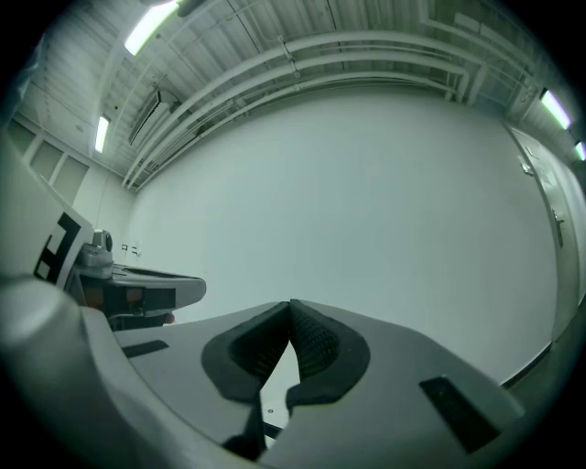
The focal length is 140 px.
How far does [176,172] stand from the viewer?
132.9 cm

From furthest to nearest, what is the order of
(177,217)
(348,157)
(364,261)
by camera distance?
(177,217)
(348,157)
(364,261)

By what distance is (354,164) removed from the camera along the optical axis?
0.65m

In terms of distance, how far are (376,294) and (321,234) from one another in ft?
1.13

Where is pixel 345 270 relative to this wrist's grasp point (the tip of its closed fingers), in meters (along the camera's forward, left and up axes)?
(0.432, -0.226, -0.105)

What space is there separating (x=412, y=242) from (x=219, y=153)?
5.026 feet

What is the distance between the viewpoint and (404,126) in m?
0.61

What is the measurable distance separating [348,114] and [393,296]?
1139 millimetres

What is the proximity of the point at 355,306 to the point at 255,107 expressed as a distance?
1882 millimetres

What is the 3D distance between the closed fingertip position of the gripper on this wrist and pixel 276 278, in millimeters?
544

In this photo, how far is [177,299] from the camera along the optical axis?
0.317 feet

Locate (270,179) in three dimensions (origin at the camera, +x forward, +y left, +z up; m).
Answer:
(0.796, 0.132, 0.321)

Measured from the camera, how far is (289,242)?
650mm

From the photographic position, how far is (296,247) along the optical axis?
632 millimetres

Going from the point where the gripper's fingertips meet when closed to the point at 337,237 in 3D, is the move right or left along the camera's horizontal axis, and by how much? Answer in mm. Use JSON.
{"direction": "right", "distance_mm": 203}

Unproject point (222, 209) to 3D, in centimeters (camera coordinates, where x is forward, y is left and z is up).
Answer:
(86.2, 47.1, 15.5)

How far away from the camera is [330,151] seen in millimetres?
721

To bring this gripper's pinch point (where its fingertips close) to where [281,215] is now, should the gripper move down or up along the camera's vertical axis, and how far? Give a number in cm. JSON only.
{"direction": "up", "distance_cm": 13.9}

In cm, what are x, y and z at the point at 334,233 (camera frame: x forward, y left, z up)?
(59.5, -18.6, -0.3)

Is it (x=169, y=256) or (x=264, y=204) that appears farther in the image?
(x=169, y=256)

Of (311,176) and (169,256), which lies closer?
(311,176)

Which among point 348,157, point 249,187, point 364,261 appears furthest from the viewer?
point 249,187

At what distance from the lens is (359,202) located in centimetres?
59.4

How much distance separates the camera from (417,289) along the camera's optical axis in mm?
422

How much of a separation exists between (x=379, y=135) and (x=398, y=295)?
0.87 metres

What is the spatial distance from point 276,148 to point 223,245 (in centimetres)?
71.9
